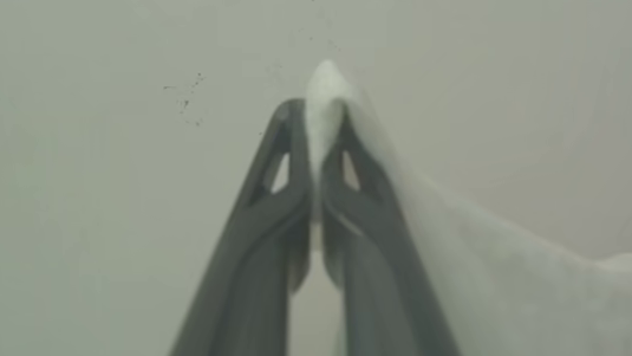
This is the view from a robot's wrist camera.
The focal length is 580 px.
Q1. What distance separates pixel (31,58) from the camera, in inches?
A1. ~13.4 in

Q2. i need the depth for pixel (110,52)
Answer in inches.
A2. ~13.5 in

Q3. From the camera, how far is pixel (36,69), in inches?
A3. ~13.5 in

